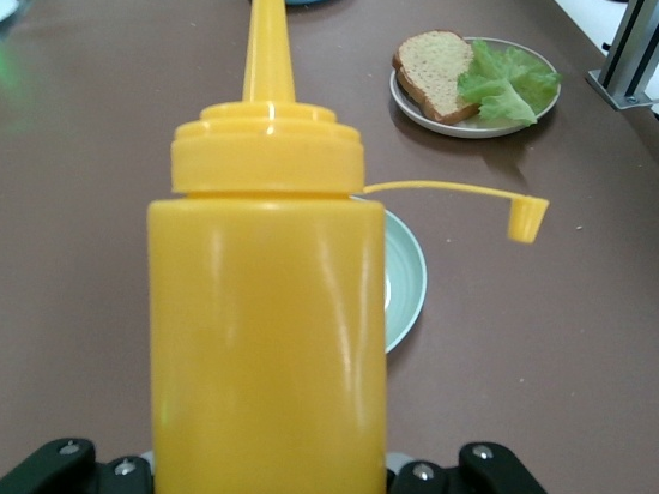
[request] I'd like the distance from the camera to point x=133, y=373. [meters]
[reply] 0.398 m
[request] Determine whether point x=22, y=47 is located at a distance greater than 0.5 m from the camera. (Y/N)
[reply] Y
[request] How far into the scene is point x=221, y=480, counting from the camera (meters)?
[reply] 0.083 m
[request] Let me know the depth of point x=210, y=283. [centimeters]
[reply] 7.8 cm
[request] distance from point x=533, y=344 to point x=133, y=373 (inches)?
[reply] 13.4 in
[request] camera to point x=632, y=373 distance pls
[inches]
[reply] 14.1 in
